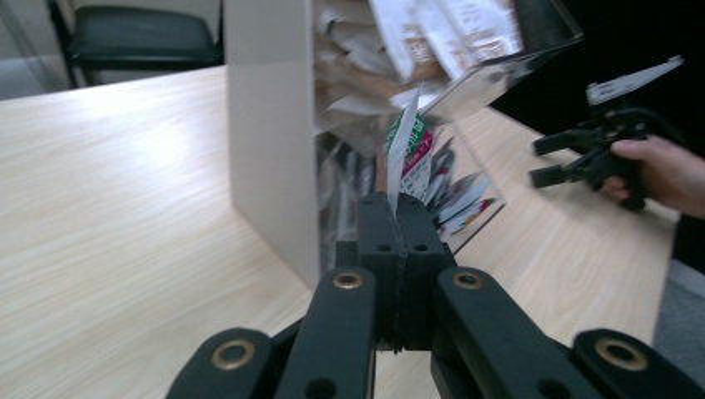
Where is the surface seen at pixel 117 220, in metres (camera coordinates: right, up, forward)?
(-0.191, -0.017, 0.291)

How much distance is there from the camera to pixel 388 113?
0.579 feet

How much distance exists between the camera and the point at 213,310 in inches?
9.94

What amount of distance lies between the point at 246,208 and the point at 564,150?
48.1cm

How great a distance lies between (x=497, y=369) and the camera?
0.162 feet

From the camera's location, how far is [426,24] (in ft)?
0.557

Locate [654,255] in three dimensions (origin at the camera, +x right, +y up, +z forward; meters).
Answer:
(0.343, -0.063, 0.407)

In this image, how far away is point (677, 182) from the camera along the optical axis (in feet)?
1.288

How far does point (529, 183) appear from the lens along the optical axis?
0.469 meters

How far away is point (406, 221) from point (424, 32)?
11.3 cm

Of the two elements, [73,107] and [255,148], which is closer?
[255,148]

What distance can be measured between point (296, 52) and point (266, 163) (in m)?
0.090

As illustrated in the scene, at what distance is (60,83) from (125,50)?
49.1cm

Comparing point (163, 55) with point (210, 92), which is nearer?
point (210, 92)

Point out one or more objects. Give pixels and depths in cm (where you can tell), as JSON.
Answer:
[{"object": "box", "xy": [275, 142], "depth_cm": 23.9}, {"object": "packet", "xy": [406, 153]}]

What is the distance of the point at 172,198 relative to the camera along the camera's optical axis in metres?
0.320

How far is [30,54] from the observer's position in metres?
1.283

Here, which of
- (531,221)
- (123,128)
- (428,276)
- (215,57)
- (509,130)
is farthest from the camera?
(215,57)
